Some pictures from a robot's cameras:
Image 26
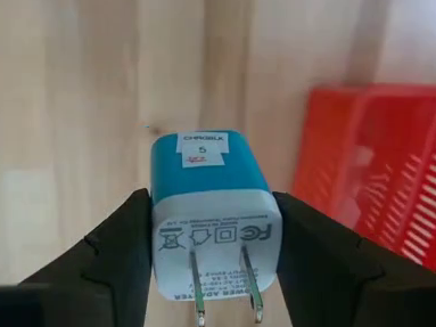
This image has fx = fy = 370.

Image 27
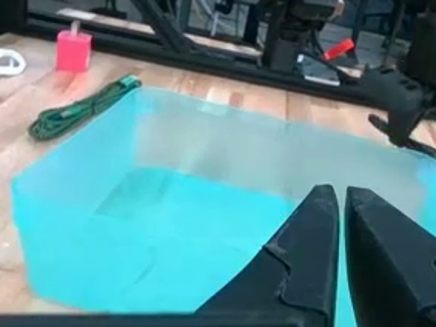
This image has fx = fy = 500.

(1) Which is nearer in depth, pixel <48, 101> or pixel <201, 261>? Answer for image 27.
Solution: pixel <201, 261>
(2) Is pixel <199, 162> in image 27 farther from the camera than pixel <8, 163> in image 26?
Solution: yes
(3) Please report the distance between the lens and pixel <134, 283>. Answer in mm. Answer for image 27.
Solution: 280 mm
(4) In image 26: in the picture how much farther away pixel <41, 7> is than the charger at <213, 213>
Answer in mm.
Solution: 67 mm
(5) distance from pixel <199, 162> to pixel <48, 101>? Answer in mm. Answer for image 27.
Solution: 188 mm
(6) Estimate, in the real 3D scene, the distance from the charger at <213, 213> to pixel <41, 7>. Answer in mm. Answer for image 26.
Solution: 131 mm
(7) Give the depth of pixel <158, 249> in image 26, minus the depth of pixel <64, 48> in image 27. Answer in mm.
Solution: -507 mm
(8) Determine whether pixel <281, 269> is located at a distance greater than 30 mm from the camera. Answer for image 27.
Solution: yes
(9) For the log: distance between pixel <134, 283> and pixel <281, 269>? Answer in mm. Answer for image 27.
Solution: 221 mm
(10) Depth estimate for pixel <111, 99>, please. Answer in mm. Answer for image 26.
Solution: 182 mm
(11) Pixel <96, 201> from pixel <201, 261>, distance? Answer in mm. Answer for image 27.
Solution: 142 mm
